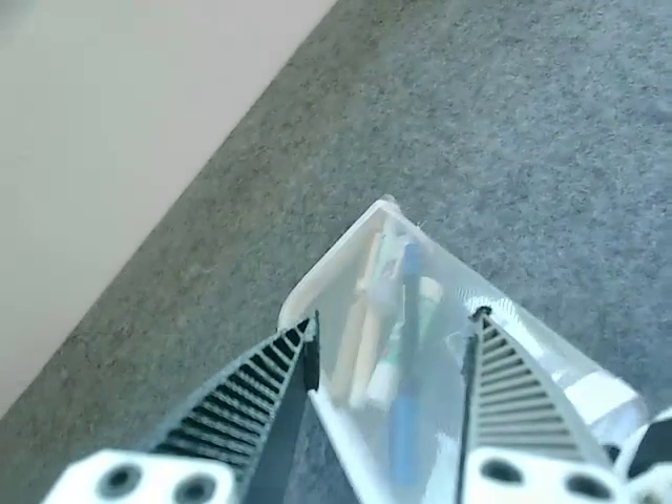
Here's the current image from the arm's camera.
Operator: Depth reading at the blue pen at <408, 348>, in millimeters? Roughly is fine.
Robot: The estimated depth of the blue pen at <408, 348> from the camera is 295mm.
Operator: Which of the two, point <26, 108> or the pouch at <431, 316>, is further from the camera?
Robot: In this photo, of point <26, 108> and the pouch at <431, 316>, the more distant one is point <26, 108>.
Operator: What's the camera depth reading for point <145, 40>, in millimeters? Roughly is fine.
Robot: Measured from the camera, point <145, 40> is 430mm away.
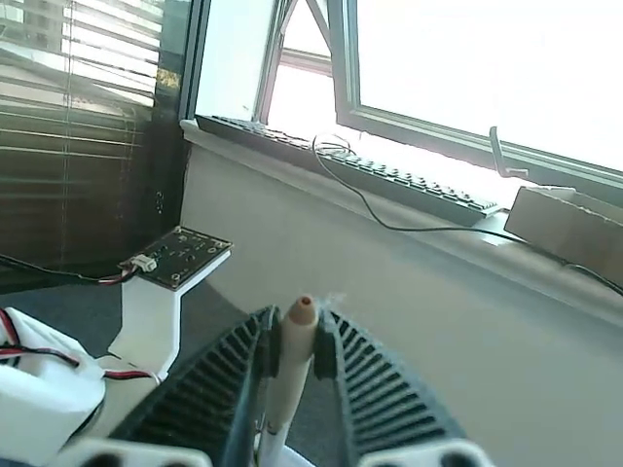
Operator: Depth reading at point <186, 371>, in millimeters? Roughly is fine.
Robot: The estimated depth of point <186, 371> from the camera is 95mm.
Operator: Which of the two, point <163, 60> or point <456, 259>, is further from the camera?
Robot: In this photo, of point <163, 60> and point <456, 259>, the more distant one is point <163, 60>.
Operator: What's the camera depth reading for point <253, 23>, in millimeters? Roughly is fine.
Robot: Measured from the camera, point <253, 23> is 756mm away.
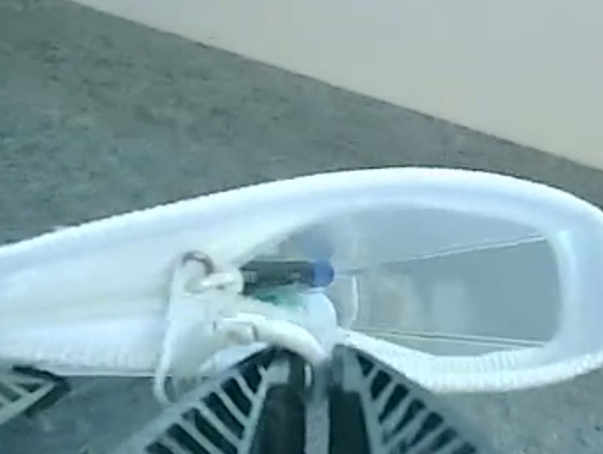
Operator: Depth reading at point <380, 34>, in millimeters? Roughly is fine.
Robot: The estimated depth of point <380, 34> from the camera is 507mm.
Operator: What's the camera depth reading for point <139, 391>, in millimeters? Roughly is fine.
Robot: Measured from the camera, point <139, 391> is 312mm away.
